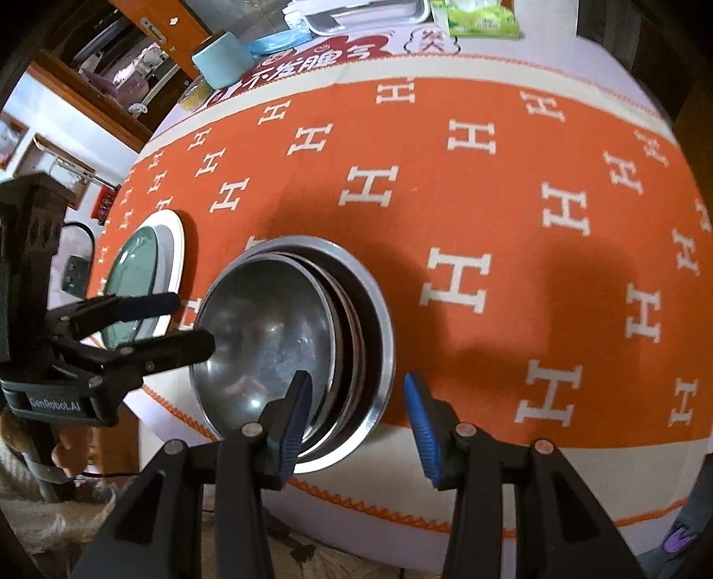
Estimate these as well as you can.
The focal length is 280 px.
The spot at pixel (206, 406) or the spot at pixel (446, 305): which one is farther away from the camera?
the spot at pixel (446, 305)
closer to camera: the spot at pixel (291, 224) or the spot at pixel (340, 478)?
the spot at pixel (340, 478)
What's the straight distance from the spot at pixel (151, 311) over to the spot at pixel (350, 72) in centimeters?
around 39.0 centimetres
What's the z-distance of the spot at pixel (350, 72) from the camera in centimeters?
around 28.4 centimetres
